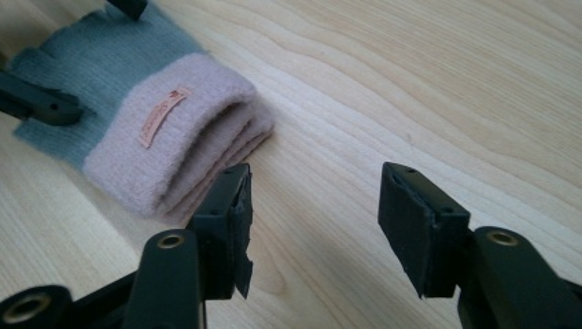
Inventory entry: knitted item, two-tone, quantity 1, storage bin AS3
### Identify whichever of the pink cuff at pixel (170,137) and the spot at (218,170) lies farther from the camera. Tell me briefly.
I'd go with the spot at (218,170).

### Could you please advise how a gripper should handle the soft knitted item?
Please grip it gently by a thick folded part, and avoid pulling or snagging the knit.

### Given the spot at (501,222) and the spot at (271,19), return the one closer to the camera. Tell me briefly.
It's the spot at (501,222).

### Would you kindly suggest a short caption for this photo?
Teal and pink knitwear between robot grippers

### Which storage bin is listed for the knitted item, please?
The listed storage bin is AS3.

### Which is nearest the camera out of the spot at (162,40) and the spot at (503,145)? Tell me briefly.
Closer: the spot at (503,145)

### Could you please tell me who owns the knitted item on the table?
I'm sorry, but I can't tell from the photo who owns it.

